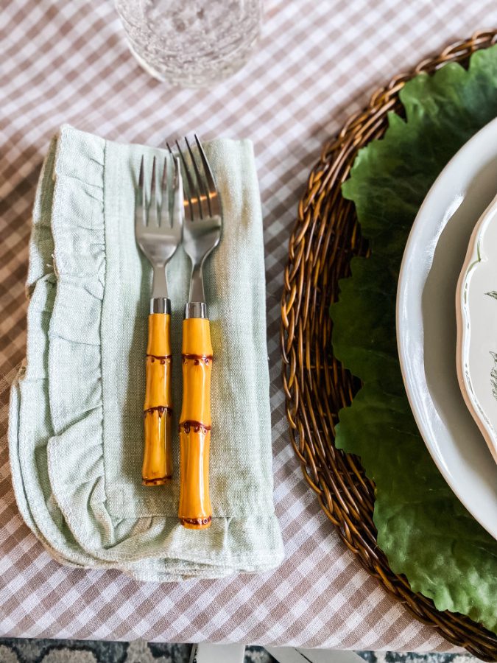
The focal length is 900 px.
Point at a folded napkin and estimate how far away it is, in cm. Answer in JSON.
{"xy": [108, 373], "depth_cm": 48.6}
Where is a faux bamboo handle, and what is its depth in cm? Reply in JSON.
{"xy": [194, 425], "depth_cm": 46.9}
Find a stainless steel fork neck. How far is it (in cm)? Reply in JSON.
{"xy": [196, 294], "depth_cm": 49.7}
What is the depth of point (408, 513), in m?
0.485
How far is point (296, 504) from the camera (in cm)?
50.3
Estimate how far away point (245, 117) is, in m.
0.559
